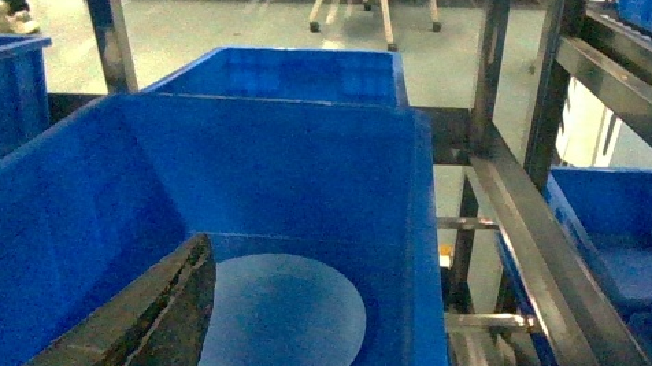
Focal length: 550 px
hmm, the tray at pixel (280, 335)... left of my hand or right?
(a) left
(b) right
a

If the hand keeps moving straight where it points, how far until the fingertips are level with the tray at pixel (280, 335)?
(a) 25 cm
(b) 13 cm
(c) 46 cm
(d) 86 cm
a

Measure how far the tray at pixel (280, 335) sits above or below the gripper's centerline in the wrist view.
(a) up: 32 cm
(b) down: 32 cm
b

